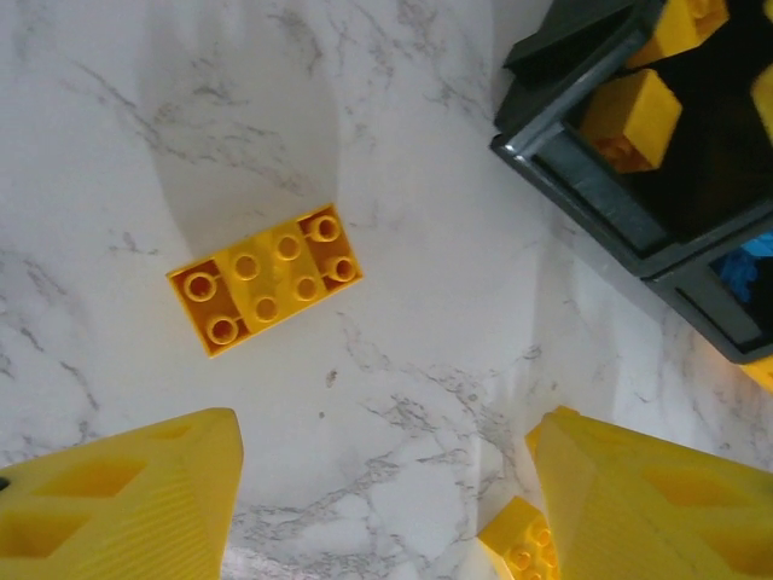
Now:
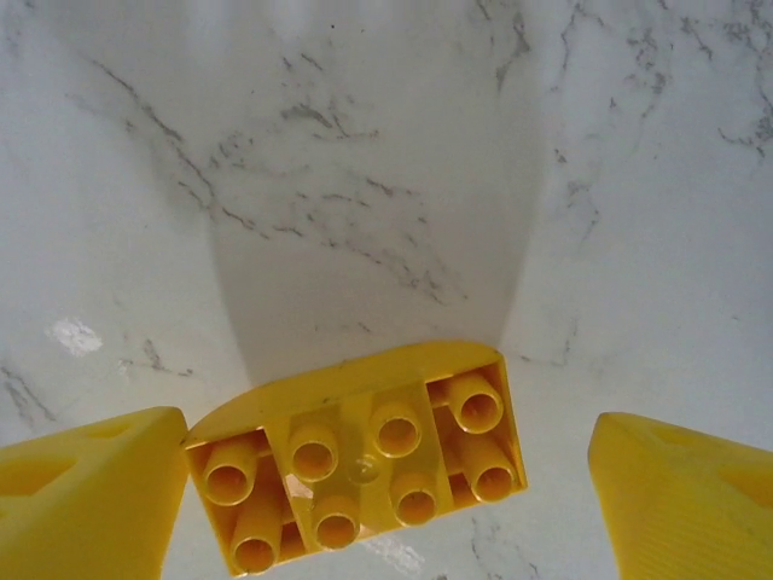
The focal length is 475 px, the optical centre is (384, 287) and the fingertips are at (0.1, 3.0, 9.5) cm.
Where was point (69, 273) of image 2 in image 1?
[68, 192]
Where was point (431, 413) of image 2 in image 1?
[305, 238]
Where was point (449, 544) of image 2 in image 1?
[333, 347]
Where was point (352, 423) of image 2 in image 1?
[263, 248]
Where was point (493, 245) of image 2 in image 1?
[322, 160]
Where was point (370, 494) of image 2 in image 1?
[280, 291]
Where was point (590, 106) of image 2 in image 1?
[358, 84]
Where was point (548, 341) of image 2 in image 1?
[363, 213]
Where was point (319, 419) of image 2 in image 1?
[245, 248]
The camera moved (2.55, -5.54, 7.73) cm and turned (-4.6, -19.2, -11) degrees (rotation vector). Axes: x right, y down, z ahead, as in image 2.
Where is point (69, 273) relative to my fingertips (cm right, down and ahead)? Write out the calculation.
Same point in image 1: (68, 192)
Lens distortion: small
Corrected for the turn = (68, 192) rotated by (4.6, 19.2, 11) degrees = (280, 129)
Disparity in x = 280 - 69 = 211 px
Pixels from centre = 280 - 384 = -104 px
Depth = (focal length × move right - pixels from centre × move ahead) / disparity = (475 × 2.55 - (-104) × 7.73) / 211 = (1211.25 - (-803.92)) / 211 = 2015.17 / 211 = 9.6 cm
Right of the camera = (x - centre x) × depth / focal length = (69 - 384) × 9.6 / 475 = -6.4 cm
Down from the camera = (y - centre y) × depth / focal length = (273 - 287) × 9.6 / 475 = -0.3 cm
From the fingertips = (right, down, depth) - fingertips = (-6.4, -0.3, 9.6) - (0.1, 3.0, 9.5) = (-6.5, -3.3, 0.1) cm
Is that point where the fingertips would close? no
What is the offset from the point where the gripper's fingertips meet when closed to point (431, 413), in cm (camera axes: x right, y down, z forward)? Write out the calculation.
Same point in image 1: (305, 238)
Lens distortion: small
Corrected for the turn = (305, 238) rotated by (4.6, 19.2, 11) degrees = (480, 200)
Disparity in y = 200 - 413 = -213 px
Pixels from centre = 200 - 287 = -87 px
Depth = (focal length × move down - pixels from centre × move ahead) / disparity = (475 × (-5.54) - (-87) × 7.73) / (-213) = (-2631.5 - (-672.51)) / (-213) = -1958.99 / (-213) = 9.2 cm
Right of the camera = (x - centre x) × depth / focal length = (431 - 384) × 9.2 / 475 = 0.9 cm
Down from the camera = (y - centre y) × depth / focal length = (413 - 287) × 9.2 / 475 = 2.4 cm
From the fingertips = (right, down, depth) - fingertips = (0.9, 2.4, 9.2) - (0.1, 3.0, 9.5) = (0.8, -0.6, -0.3) cm
Is that point where the fingertips would close? yes
